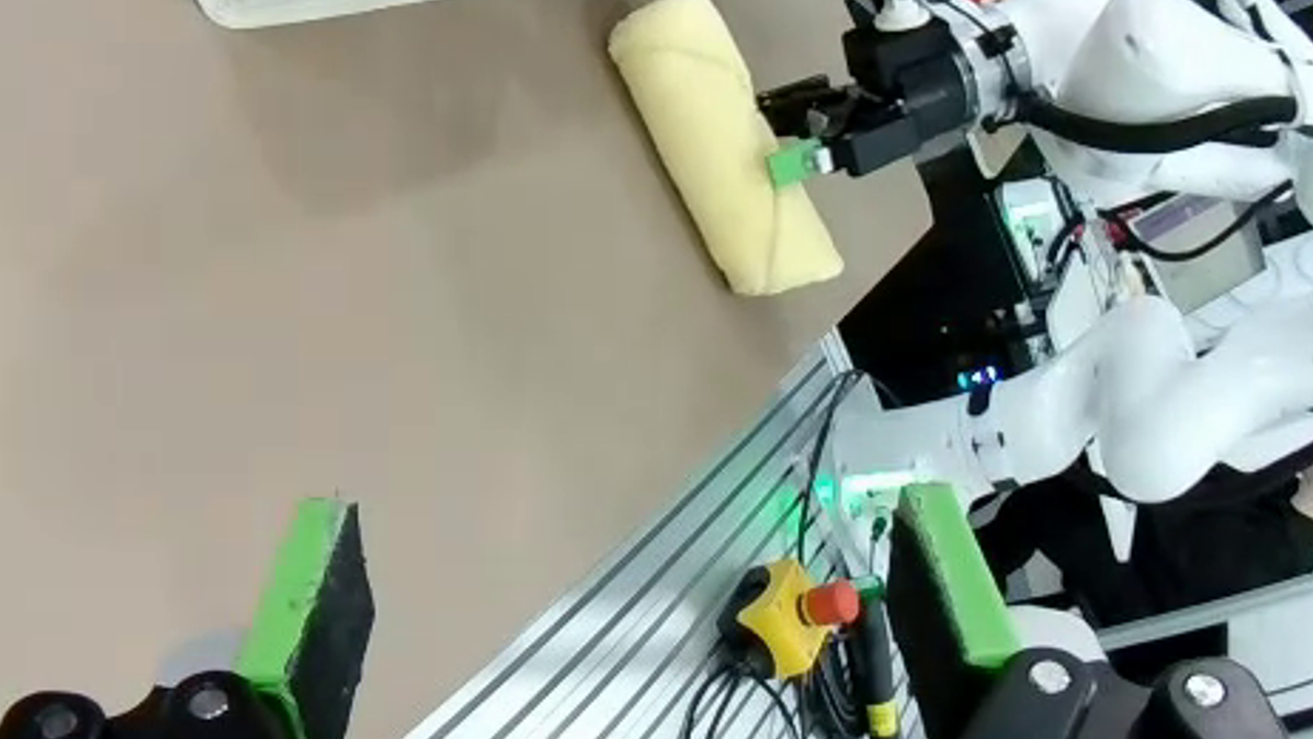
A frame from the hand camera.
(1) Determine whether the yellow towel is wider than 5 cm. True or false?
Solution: true
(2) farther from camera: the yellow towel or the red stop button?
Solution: red stop button
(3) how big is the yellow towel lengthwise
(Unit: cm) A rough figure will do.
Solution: 22
